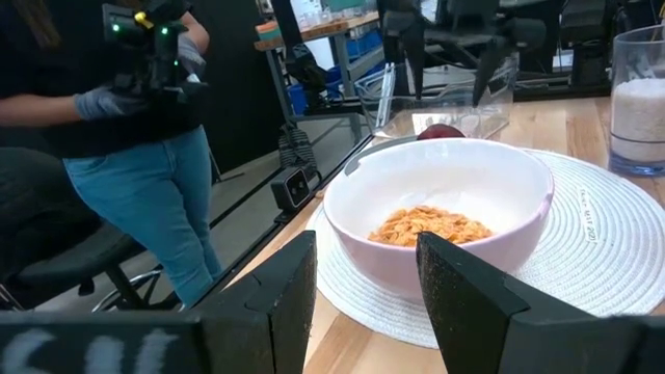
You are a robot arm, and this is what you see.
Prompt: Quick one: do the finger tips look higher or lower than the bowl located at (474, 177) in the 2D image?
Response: lower

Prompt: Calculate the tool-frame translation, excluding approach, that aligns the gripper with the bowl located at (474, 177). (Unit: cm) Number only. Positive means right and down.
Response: (12.3, 5.0)

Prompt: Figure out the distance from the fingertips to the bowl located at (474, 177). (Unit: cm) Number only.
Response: 26.0

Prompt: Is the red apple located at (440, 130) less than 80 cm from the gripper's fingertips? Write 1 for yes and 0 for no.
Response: 1

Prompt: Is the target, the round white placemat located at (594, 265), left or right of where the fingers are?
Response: right

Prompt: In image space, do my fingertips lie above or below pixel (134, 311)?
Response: above

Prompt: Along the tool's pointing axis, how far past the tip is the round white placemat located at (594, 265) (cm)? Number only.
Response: 14.9

